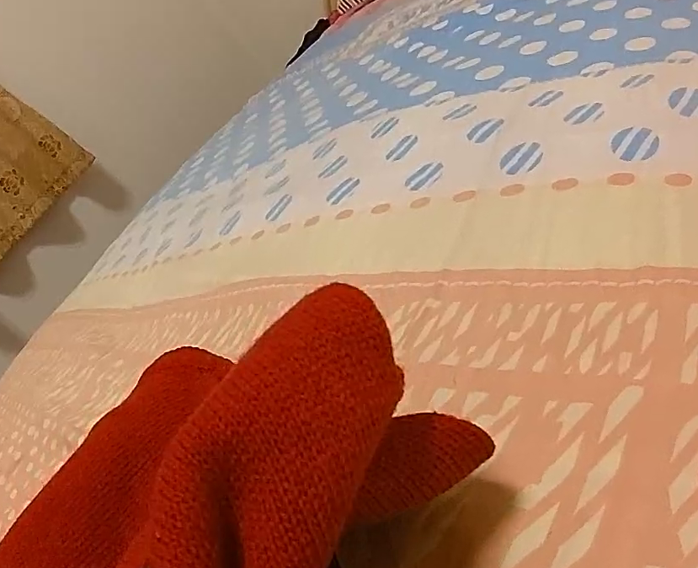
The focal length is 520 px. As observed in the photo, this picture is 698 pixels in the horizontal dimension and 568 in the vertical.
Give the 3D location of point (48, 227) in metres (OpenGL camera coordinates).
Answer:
(-0.949, 0.224, -1.480)

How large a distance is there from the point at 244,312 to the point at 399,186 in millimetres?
139

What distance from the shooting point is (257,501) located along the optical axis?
0.086 m

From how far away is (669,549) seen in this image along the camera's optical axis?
114mm

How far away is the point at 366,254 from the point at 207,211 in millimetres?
327

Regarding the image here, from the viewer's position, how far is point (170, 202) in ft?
2.455

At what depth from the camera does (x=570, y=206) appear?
251 millimetres

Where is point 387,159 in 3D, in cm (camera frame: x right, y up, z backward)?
(3.3, 9.8, -40.1)

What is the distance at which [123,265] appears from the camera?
2.182 feet

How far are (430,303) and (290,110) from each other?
60.0 centimetres

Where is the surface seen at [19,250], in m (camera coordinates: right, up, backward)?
(-1.014, 0.152, -1.402)

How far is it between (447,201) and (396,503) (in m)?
0.222

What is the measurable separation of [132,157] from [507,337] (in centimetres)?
178.6

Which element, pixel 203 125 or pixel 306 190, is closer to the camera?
pixel 306 190

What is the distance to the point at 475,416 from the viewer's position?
0.188 metres

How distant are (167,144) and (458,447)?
6.306 ft

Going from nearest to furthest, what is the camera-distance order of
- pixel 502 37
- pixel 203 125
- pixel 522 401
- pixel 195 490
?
pixel 195 490 < pixel 522 401 < pixel 502 37 < pixel 203 125

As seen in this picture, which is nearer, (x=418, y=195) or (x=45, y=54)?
(x=418, y=195)

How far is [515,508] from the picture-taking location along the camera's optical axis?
0.151 metres

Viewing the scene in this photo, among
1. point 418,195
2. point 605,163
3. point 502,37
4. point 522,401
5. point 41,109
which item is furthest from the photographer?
point 41,109

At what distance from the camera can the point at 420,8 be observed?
34.46 inches

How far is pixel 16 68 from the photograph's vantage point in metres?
1.413

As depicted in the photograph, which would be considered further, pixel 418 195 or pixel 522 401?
pixel 418 195
